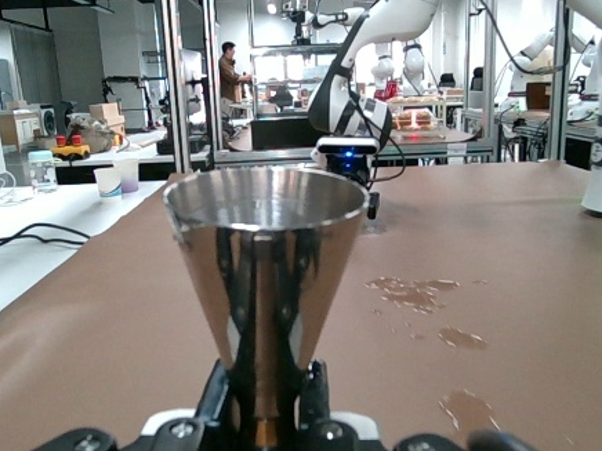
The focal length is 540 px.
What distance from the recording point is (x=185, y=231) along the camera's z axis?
0.106m

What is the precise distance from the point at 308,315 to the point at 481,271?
2.277 ft

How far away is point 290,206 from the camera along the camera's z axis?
140mm

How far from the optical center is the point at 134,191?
4.930 feet

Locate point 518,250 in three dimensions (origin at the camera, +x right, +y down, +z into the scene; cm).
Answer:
(34.2, 3.9, 84.2)

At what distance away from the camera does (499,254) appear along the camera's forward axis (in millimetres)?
823

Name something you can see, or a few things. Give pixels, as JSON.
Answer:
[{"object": "stemmed glass", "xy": [265, 269]}]

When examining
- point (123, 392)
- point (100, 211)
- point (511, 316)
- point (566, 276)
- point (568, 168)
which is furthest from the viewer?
point (568, 168)

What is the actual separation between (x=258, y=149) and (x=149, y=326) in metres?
1.680

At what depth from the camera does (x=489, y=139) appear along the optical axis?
228.4 centimetres

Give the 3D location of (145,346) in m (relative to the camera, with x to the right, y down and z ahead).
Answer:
(-0.166, 0.130, 0.576)

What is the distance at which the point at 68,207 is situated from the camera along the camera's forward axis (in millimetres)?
1305

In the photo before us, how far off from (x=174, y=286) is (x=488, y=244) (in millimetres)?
499

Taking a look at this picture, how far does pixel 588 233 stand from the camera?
90.7 cm

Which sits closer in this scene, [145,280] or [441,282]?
[441,282]

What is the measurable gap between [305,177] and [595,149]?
104.0 centimetres

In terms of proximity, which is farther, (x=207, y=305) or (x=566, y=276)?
(x=566, y=276)

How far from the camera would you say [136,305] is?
686 millimetres
